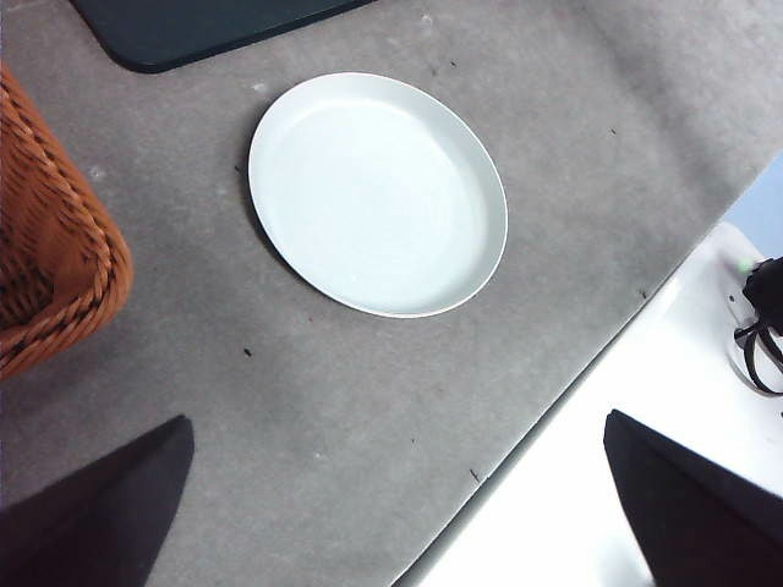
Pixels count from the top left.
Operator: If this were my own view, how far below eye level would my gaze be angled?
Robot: Approximately 61 degrees
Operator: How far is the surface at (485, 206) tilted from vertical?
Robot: Approximately 60 degrees
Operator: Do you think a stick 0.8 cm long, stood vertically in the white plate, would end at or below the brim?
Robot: Yes
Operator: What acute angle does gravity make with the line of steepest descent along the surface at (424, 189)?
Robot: Approximately 90 degrees
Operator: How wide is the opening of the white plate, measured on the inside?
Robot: Approximately 17.4 cm
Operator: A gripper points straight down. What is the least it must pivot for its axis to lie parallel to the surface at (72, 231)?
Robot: Approximately 24 degrees
